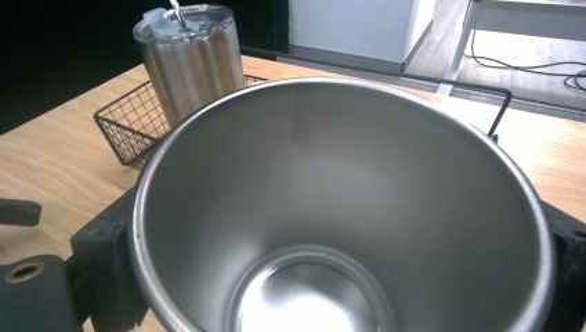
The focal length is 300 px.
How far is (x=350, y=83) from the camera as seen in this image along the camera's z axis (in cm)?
9.9

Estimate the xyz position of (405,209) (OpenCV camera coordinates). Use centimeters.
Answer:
(3.9, 1.5, 10.3)

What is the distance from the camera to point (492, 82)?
5.687ft

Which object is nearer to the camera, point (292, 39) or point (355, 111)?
point (355, 111)

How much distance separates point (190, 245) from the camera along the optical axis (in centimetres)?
8.8

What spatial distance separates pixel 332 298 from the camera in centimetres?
11.6

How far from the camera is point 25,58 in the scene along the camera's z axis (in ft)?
2.625

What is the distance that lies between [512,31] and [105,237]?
2067 millimetres

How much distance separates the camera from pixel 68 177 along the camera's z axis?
1.213ft

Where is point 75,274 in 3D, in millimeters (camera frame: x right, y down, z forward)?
(-46, 23, 62)

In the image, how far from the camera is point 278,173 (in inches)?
4.57

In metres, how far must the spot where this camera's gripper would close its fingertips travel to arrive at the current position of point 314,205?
0.016

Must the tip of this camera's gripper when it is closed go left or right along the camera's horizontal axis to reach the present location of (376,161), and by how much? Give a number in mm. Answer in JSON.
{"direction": "right", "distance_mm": 21}

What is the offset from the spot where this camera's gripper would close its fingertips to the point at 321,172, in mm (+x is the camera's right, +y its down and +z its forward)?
(2, -4, 6)

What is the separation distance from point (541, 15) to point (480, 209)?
1.975 metres

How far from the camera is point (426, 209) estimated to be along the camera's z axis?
0.097 meters

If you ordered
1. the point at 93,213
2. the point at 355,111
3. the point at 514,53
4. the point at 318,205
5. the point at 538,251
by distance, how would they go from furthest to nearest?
the point at 514,53
the point at 93,213
the point at 318,205
the point at 355,111
the point at 538,251

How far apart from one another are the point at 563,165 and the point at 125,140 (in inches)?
21.45

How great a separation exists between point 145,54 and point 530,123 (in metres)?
0.460

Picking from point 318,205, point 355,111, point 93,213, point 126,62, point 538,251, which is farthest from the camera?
point 126,62

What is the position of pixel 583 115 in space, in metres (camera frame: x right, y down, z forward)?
(1.435, -0.247, 1.473)

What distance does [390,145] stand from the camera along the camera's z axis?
0.101 metres

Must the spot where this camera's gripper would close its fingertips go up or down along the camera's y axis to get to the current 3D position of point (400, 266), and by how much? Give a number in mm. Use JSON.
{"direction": "down", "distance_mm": 29}

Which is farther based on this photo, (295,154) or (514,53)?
(514,53)

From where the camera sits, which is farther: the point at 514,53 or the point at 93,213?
the point at 514,53

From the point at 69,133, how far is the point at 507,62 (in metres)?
2.312

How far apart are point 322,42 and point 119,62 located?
1341 mm
